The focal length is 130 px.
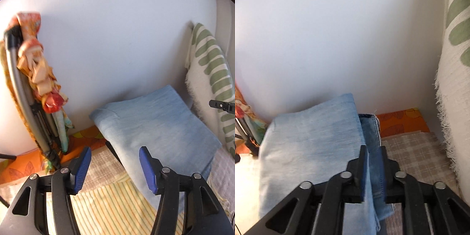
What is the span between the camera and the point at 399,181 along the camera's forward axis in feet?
0.23

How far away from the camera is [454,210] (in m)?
0.04

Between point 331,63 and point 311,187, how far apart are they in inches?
10.05

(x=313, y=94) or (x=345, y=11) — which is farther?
(x=313, y=94)

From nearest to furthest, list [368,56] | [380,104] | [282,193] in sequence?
[282,193] → [368,56] → [380,104]

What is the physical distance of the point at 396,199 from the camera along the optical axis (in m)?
0.06

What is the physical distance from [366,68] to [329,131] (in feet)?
0.54

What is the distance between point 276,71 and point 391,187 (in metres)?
0.32

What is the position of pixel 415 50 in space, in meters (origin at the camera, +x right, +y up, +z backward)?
(0.143, 0.162, -0.253)

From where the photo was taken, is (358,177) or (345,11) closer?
(358,177)

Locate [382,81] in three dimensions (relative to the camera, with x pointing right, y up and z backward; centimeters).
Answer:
(7.4, 9.1, -31.3)

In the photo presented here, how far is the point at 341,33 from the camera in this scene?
0.22m

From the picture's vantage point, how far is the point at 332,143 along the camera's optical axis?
208 mm

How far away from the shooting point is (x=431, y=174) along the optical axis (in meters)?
0.23

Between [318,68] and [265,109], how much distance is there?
0.706 feet

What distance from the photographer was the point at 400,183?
7.0 cm

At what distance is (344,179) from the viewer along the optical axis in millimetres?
76

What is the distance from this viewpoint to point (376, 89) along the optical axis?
328mm

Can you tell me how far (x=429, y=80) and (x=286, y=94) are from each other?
15.70 inches

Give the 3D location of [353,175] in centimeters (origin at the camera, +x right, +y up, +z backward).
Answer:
(0.0, -3.9, -8.1)

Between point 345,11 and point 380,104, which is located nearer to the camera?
point 345,11

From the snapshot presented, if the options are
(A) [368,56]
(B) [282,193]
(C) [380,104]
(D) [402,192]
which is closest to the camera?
(D) [402,192]

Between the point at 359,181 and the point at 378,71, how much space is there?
27.0 centimetres
